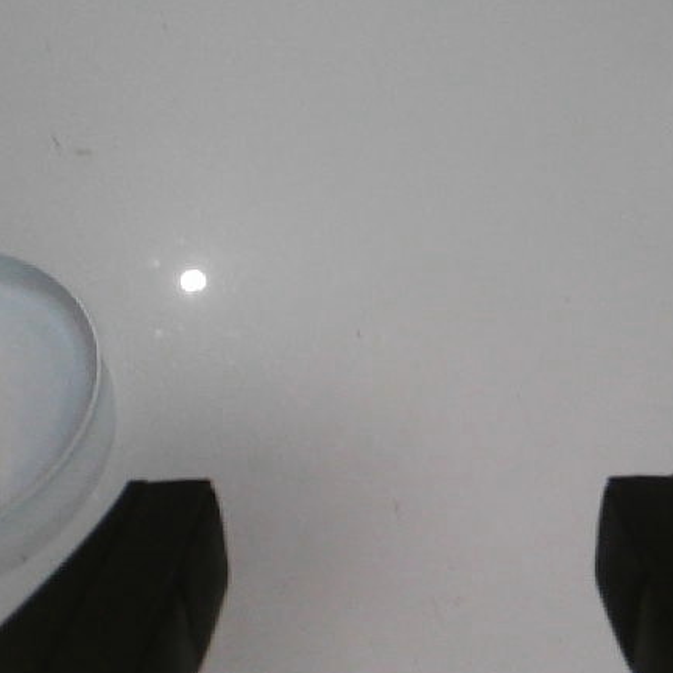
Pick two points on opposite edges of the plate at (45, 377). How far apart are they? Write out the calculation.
Real span ≈ 18.6 cm
Edge pixels: (6, 256), (6, 567)
Apparent span = 567 - 256 = 311 px
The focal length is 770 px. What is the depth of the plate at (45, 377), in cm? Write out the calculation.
Distance = focal length · real span / apparent span = 770 · 18.6 / 311 = 46.1 cm
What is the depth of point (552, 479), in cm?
45.8
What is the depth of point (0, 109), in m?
0.54
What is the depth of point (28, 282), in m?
0.48
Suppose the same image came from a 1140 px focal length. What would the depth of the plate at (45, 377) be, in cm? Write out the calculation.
Distance = focal length · real span / apparent span = 1140 · 18.6 / 311 = 68.2 cm
